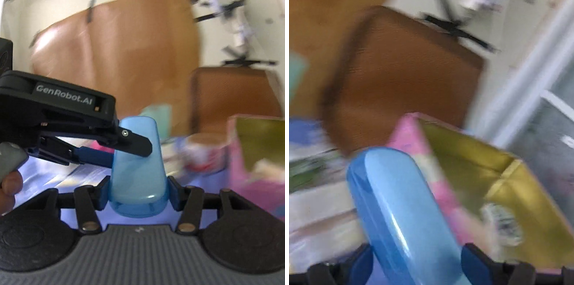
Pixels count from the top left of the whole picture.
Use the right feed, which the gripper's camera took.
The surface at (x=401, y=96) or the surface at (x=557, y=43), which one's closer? the surface at (x=401, y=96)
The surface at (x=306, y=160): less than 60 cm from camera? yes
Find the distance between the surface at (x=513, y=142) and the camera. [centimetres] 71.8 cm
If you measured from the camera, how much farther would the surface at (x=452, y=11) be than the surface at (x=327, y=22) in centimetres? 10.7 cm
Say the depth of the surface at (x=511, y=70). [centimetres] 72.3 cm
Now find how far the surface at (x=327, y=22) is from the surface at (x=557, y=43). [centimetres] 55.9 cm
